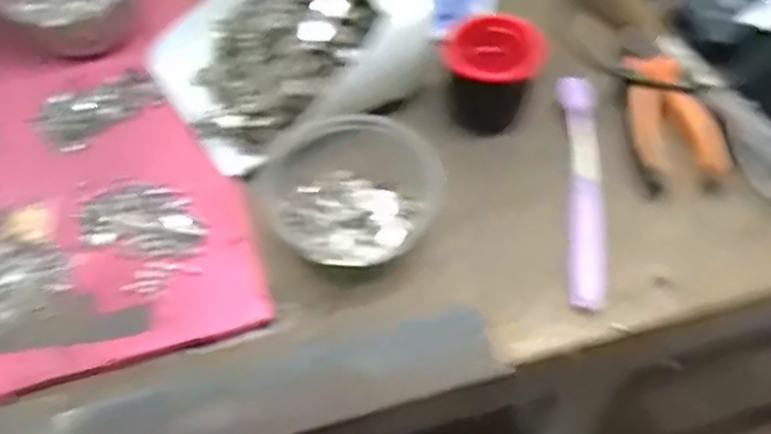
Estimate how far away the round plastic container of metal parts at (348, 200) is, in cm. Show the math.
Edges: (251, 183), (446, 183)
Actual size across the view ≈ 12.5 cm
Size in pixels = 446 - 251 = 195 px
Focal length ≈ 750 px
Distance from the camera = focal length × actual size / size in pixels = 750 × 12.5 / 195 = 48.1 cm
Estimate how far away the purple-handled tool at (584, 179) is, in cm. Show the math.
Edges: (575, 77), (591, 310)
Actual size across the view ≈ 15.5 cm
Size in pixels = √((591 - 575)² + (310 - 77)²) = 234 px
Distance from the camera = focal length × actual size / size in pixels = 750 × 15.5 / 234 = 49.7 cm
